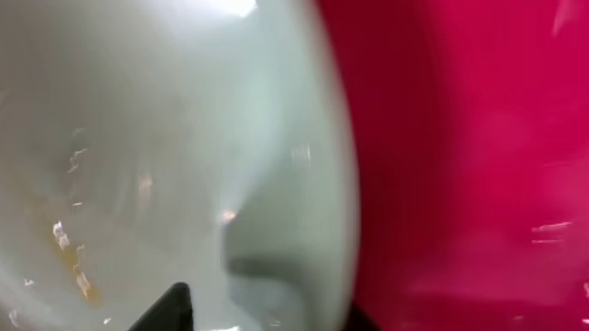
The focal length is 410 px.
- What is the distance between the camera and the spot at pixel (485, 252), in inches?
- It's roughly 3.2 inches from the lens.
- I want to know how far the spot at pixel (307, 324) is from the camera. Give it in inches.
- Around 3.7 inches.
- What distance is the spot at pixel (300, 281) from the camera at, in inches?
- It's about 3.7 inches away.
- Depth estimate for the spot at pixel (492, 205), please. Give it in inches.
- That's 3.0 inches.
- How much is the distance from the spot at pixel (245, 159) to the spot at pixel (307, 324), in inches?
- Best guess: 1.6 inches.
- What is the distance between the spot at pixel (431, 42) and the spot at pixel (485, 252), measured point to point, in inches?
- Approximately 1.6 inches.
